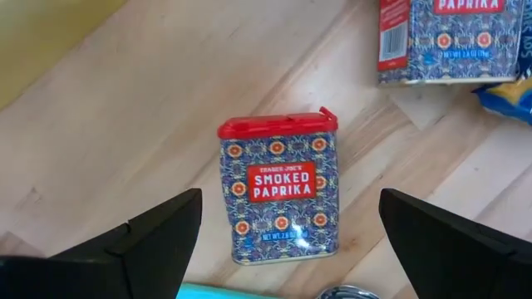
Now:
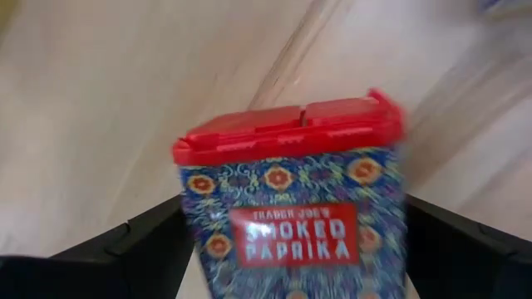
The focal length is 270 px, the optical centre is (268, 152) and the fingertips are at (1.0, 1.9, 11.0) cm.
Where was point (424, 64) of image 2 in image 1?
[350, 104]
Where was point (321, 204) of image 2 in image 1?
[297, 163]
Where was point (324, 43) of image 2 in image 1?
[297, 87]
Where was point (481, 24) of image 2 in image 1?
[378, 89]
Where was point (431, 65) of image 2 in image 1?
[353, 105]
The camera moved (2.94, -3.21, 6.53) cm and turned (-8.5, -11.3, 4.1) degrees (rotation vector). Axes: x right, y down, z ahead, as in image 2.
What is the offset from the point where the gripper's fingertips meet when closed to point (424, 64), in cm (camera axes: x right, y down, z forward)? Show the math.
Same point in image 1: (350, 104)
Lens distortion: small
Corrected for the turn = (350, 104) rotated by (8.5, 11.3, -4.1) degrees = (412, 46)
Disparity in y = 46 - 64 = -18 px
Pixels from centre = 46 - 152 = -106 px
Depth = (focal length * move down - pixels from centre * move ahead) / disparity = (270 * (-3.21) - (-106) * 6.53) / (-18) = (-866.7 - (-692.18)) / (-18) = -174.52 / (-18) = 9.7 cm
Right of the camera = (x - centre x) * depth / focal length = (424 - 268) * 9.7 / 270 = 5.6 cm
Down from the camera = (y - centre y) * depth / focal length = (64 - 152) * 9.7 / 270 = -3.2 cm
From the fingertips = (right, down, depth) - fingertips = (5.6, -3.2, 9.7) - (1.0, 1.9, 11.0) = (4.6, -5.1, -1.3) cm
If I closed now, would that point be between the fingertips? no
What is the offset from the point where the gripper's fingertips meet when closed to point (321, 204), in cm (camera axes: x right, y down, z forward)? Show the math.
Same point in image 1: (297, 163)
Lens distortion: small
Corrected for the turn = (297, 163) rotated by (8.5, 11.3, -4.1) degrees = (352, 118)
Disparity in y = 118 - 204 = -86 px
Pixels from centre = 118 - 152 = -34 px
Depth = (focal length * move down - pixels from centre * move ahead) / disparity = (270 * (-3.21) - (-34) * 6.53) / (-86) = (-866.7 - (-222.02)) / (-86) = -644.68 / (-86) = 7.5 cm
Right of the camera = (x - centre x) * depth / focal length = (321 - 268) * 7.5 / 270 = 1.5 cm
Down from the camera = (y - centre y) * depth / focal length = (204 - 152) * 7.5 / 270 = 1.4 cm
From the fingertips = (right, down, depth) - fingertips = (1.5, 1.4, 7.5) - (1.0, 1.9, 11.0) = (0.5, -0.5, -3.5) cm
If I closed now, would that point be between the fingertips? maybe
